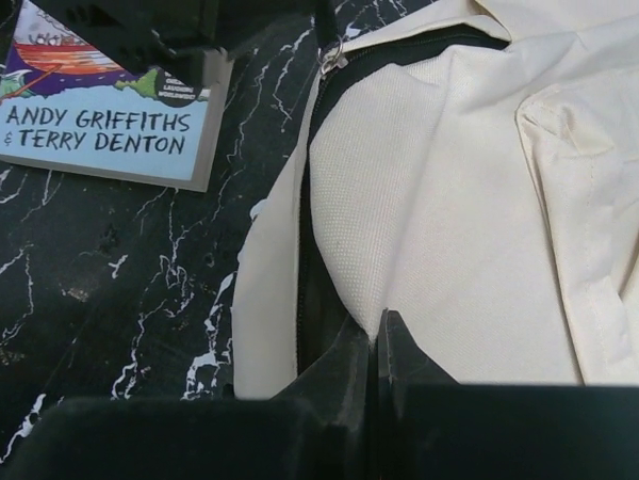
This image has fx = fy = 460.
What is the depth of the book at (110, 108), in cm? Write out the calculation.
Physical size ≈ 13.3 cm
Endpoints: (2, 77), (216, 138)
Size in the image = √((216 − 2)² + (138 − 77)²) = 223 px
Distance from the camera = focal length × physical size ÷ size in the image = 460 × 13.3 ÷ 223 = 27.4 cm
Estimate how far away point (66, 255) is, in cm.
28.6
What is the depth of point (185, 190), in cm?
29.4
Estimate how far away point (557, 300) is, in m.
0.248
